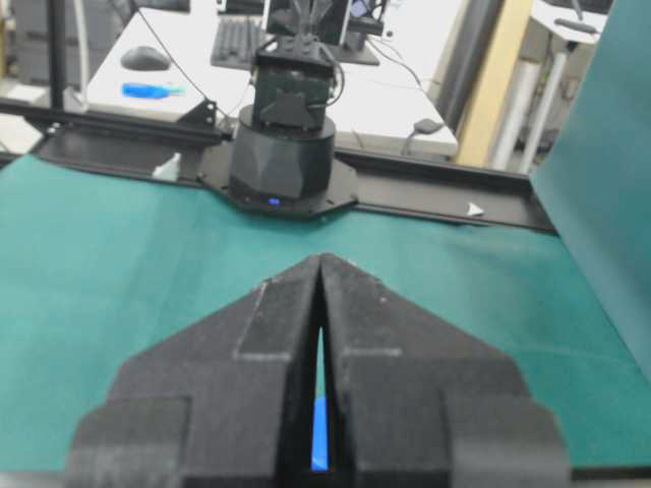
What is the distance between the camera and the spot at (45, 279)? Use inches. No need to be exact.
23
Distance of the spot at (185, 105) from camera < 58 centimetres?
no
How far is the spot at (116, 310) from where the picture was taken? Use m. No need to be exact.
0.57
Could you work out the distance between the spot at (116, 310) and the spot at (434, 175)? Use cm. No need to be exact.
54
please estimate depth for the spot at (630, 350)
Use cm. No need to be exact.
65
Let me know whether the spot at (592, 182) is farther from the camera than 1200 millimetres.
no
